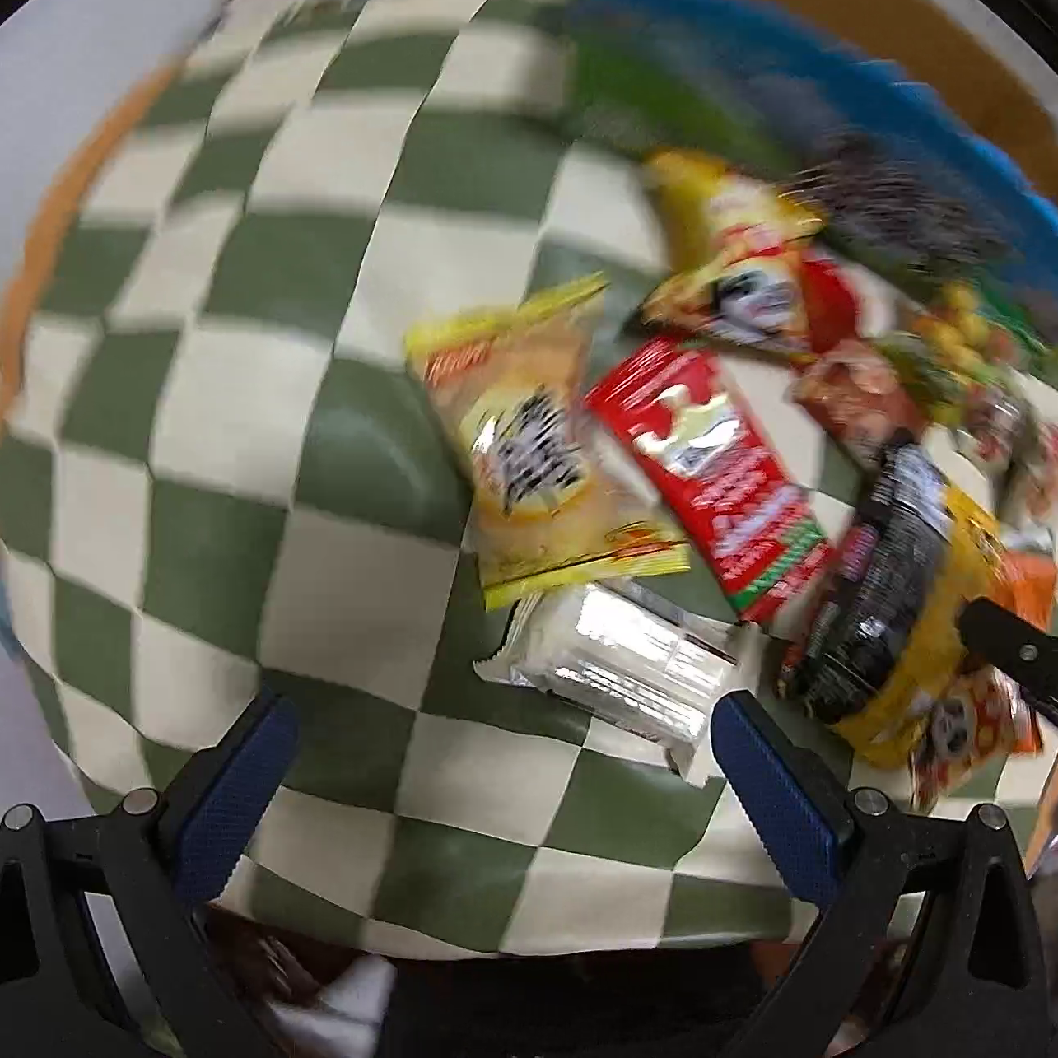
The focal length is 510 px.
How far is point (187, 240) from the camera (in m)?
0.187
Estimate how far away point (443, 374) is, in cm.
19.4
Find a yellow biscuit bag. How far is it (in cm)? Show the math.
Position in the image: (501, 375)
Edge pixels: (503, 310), (588, 581)
Apparent size = √((588 − 503)² + (581 − 310)²) = 284 px
Actual size ≈ 11.7 cm
Depth = focal length × actual size ÷ apparent size = 510 × 11.7 ÷ 284 = 21.0 cm
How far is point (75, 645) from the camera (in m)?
0.204
